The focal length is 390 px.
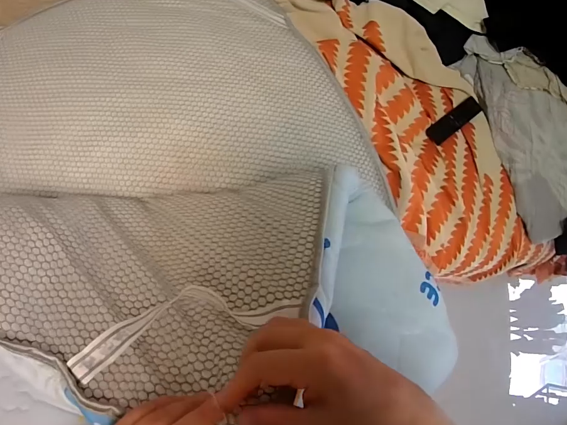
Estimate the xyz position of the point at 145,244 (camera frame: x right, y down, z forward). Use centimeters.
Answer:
(-15.3, 3.4, 41.0)

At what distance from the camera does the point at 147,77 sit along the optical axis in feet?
1.779

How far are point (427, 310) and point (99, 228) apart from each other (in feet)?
1.389

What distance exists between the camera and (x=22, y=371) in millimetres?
253

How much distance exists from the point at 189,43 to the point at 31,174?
12.67 inches

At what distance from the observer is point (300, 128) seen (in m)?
0.584

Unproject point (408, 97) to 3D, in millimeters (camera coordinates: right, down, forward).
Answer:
(247, -220, 689)

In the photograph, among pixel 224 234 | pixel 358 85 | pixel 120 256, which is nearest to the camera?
pixel 120 256

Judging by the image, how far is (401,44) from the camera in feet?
2.442

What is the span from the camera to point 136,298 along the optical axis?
33.5cm

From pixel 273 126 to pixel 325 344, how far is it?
0.405 meters

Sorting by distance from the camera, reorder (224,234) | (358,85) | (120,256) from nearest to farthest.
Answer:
(120,256) < (224,234) < (358,85)

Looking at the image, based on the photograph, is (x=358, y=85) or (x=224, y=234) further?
(x=358, y=85)

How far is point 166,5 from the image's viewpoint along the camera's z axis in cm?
58.3

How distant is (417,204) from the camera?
2.138 feet

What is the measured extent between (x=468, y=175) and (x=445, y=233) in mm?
134

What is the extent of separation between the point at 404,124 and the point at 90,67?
1.827ft

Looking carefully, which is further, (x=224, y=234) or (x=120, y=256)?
(x=224, y=234)

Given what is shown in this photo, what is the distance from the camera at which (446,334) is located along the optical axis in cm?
48.0

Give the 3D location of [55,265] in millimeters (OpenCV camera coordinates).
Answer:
(-212, 46, 314)

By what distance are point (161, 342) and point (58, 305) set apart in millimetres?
101

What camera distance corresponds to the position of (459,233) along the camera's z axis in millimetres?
722
